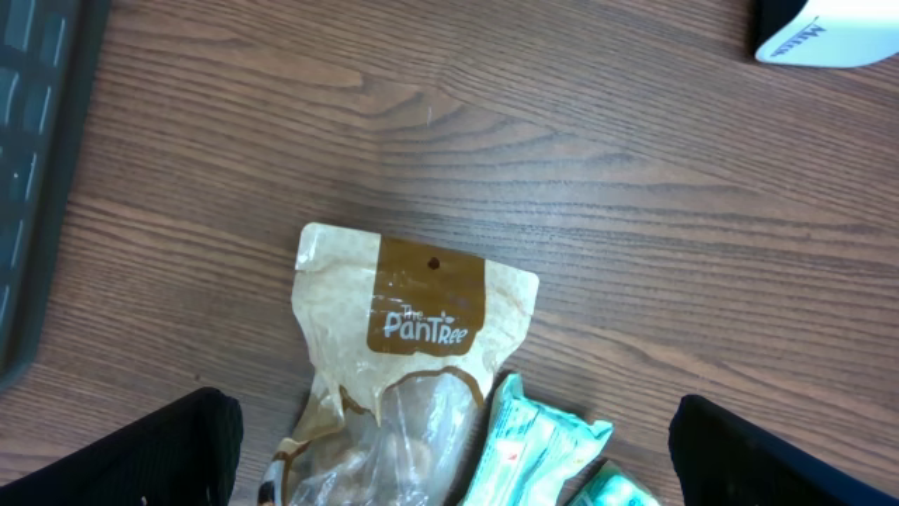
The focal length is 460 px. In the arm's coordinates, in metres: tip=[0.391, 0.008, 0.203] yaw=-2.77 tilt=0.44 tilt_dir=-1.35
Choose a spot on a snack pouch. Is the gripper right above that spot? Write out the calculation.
Snack pouch: at (413, 309)
Going straight down, the gripper lands at: (428, 309)
Gap right in the picture ≈ -0.009 m
Gap up in the picture ≈ 0.000 m
Picture right, in the arm's axes = (cos(yaw), sin(yaw)) = (cos(-2.77), sin(-2.77)) = (-0.932, -0.363)
Picture up, in the arm's axes = (-sin(yaw), cos(yaw)) = (0.363, -0.932)
Move = gap right · picture right + gap up · picture up = -0.009 · (-0.932, -0.363) + 0.000 · (0.363, -0.932) = (0.008, 0.003) m
Target = tip + move = (0.391, 0.008) + (0.008, 0.003) = (0.399, 0.011) m
Length of the move = √(0.008² + 0.003²) = 0.009 m
Lined up (within 0.02 m)? 0.009 < 0.02, so yes
